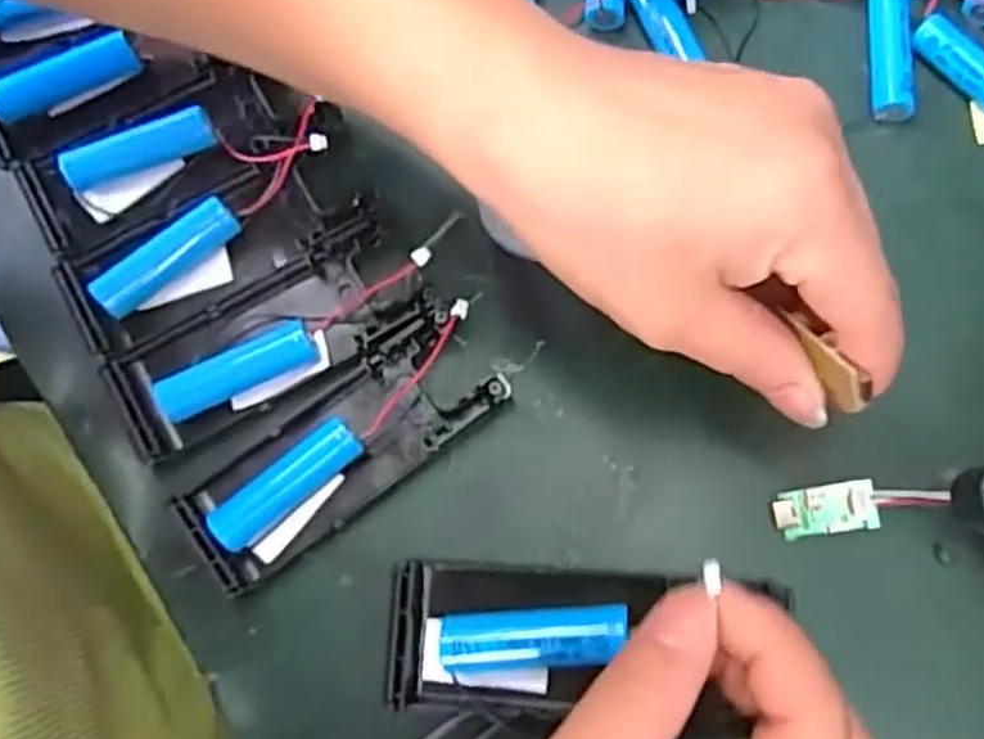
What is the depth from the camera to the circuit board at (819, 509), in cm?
28.7
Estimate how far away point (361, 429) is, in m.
0.279
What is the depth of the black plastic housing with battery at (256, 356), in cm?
29.5
